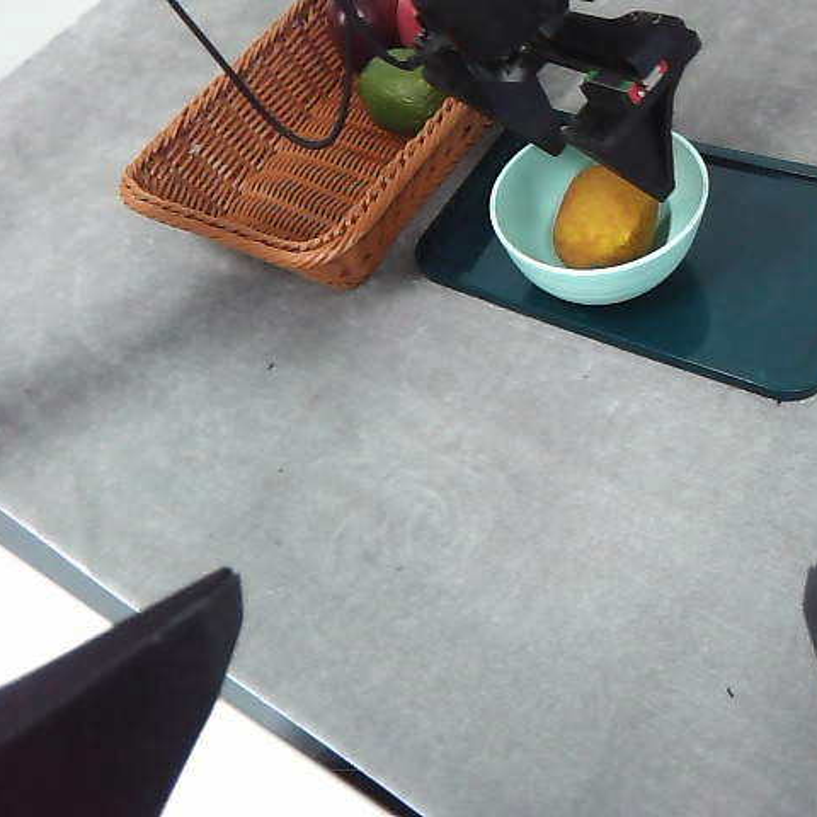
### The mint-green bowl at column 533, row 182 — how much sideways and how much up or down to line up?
right 0.2 inches; up 1.2 inches

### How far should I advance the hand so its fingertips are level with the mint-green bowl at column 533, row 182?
roughly 14.4 inches

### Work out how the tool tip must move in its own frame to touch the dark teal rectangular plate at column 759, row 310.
right 5.2 inches; down 1.3 inches; forward 12.3 inches

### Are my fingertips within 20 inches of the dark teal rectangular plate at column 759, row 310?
yes

